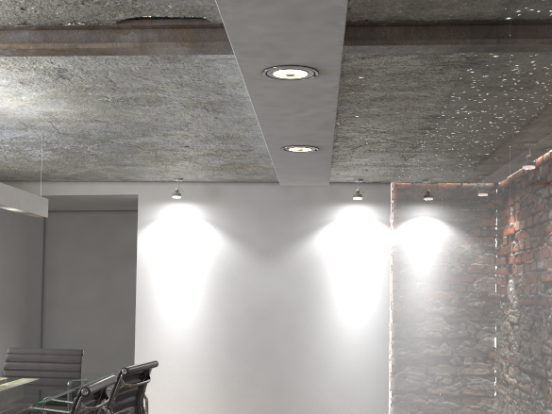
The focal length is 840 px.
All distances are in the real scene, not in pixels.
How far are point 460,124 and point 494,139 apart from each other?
73cm

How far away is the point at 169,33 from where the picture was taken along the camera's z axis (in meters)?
3.02

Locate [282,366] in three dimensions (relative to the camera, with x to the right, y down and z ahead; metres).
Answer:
(0.06, 1.36, 7.06)

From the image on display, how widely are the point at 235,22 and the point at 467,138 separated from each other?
4.38ft

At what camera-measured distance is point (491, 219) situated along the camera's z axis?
2.97m

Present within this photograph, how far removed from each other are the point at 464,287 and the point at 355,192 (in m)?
3.74

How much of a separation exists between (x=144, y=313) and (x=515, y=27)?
5085mm

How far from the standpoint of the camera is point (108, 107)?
4.38 m

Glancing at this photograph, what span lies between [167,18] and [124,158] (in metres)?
3.11

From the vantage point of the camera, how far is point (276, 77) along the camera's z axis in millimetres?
3176

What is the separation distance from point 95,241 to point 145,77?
5136 mm

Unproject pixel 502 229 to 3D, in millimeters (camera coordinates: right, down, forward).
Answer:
(745, 76, 2788)

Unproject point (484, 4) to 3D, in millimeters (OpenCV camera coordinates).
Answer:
(675, -655, 2789)

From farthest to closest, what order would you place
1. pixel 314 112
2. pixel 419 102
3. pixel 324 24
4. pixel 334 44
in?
pixel 419 102, pixel 314 112, pixel 334 44, pixel 324 24

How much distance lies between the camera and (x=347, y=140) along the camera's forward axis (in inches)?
205

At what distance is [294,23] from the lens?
2554 millimetres

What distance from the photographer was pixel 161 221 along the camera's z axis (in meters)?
7.24

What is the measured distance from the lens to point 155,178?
7.10m

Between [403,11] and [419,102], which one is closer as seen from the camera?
[403,11]

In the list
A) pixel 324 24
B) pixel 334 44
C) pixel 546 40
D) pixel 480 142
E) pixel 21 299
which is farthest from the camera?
pixel 21 299

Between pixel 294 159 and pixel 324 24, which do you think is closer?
pixel 324 24

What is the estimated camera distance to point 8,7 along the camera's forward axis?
9.29 ft

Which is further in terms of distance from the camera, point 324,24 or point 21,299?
point 21,299
